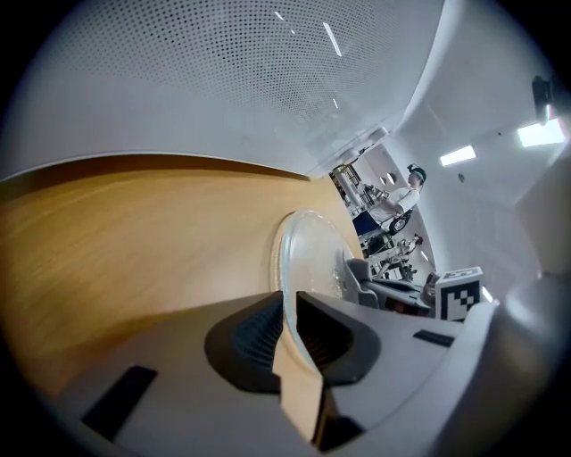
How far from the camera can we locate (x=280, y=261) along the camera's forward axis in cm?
13.2

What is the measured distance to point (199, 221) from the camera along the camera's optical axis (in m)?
0.093

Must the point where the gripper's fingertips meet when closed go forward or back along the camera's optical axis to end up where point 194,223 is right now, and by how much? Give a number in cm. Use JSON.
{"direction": "back", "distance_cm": 2.0}

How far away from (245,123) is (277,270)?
13.0 centimetres

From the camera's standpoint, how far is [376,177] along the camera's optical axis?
3.650m

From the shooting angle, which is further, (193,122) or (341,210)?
(341,210)

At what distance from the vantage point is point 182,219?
0.084 metres

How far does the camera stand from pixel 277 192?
0.643ft

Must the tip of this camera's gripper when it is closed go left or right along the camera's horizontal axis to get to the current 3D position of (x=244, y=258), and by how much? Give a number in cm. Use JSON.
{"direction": "left", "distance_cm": 4.4}

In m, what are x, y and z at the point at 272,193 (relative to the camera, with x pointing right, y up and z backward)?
(-0.020, 0.050, -0.186)

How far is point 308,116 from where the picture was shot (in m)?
0.107

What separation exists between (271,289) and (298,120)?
16.2cm

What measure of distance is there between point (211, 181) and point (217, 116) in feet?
0.204

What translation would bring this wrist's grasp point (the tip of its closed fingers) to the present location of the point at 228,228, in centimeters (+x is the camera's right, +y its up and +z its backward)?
(-5.8, 5.4, -0.1)

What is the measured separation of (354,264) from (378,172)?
4.676m

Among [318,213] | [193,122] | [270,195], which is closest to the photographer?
[193,122]

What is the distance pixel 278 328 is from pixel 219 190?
0.132 m

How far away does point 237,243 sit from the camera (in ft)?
0.366

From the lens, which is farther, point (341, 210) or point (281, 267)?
point (341, 210)

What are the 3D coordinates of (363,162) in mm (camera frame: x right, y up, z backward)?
(2424, 2100, -3663)

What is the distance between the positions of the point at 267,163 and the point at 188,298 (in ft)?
0.519

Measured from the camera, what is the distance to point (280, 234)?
15.6cm

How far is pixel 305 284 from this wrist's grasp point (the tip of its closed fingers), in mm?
42

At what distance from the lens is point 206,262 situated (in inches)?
3.35

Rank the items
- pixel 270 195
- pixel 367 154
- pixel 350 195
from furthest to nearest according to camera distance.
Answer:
pixel 367 154 → pixel 350 195 → pixel 270 195

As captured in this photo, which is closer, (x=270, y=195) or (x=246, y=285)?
(x=246, y=285)

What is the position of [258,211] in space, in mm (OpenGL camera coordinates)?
(-32, 19, -148)
